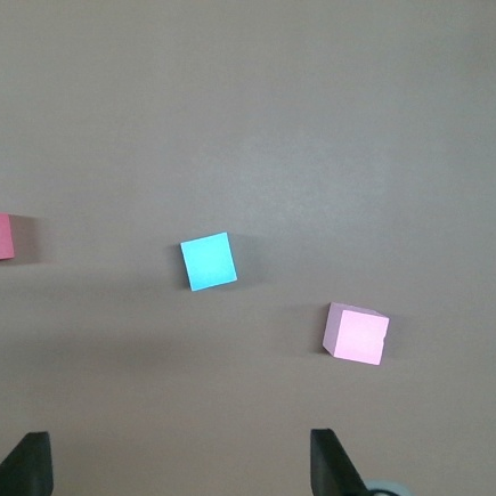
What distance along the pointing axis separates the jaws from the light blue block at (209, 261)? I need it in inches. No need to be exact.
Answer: Approximately 15 in.
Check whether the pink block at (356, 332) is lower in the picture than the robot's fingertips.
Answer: No.
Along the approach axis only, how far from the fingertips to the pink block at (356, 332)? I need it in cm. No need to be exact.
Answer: Approximately 38 cm.
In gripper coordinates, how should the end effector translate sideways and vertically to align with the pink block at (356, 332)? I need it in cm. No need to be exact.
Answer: Right 19 cm / down 6 cm.
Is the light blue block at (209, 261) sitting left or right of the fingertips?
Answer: Right.
